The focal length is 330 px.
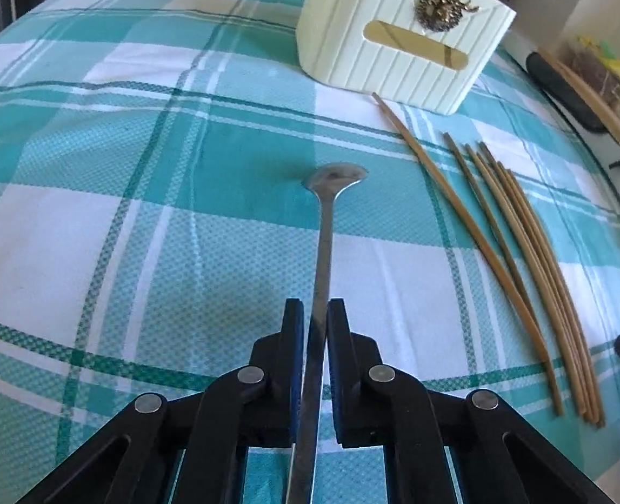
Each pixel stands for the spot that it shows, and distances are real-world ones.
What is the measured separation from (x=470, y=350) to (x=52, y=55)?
1.211 ft

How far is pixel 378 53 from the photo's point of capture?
220 mm

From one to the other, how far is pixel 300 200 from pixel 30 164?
0.516 ft

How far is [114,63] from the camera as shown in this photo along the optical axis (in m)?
0.19

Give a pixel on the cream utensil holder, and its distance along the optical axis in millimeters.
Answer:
(395, 34), 204 millimeters

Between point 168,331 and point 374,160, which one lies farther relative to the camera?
point 374,160

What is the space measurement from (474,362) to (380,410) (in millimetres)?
103

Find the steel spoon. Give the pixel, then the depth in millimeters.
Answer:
(322, 256), 145 millimeters

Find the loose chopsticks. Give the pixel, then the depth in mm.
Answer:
(534, 256), 202 mm

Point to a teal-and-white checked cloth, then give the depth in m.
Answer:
(109,169), 0.148 m

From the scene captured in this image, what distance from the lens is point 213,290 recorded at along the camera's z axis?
0.440 feet

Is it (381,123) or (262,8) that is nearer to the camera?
(381,123)

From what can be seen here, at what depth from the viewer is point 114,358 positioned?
0.349 feet

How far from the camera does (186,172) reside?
0.16 meters

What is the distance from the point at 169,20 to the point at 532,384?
414 millimetres

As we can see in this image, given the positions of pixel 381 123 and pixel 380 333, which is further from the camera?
pixel 381 123

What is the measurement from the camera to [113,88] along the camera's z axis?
17.9 centimetres

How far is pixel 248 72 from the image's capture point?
0.23 meters

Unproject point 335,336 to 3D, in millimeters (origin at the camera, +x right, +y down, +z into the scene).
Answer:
(7, 25, 96)

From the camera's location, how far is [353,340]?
96mm

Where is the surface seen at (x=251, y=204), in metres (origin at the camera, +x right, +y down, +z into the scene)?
(-0.029, -0.024, 0.163)
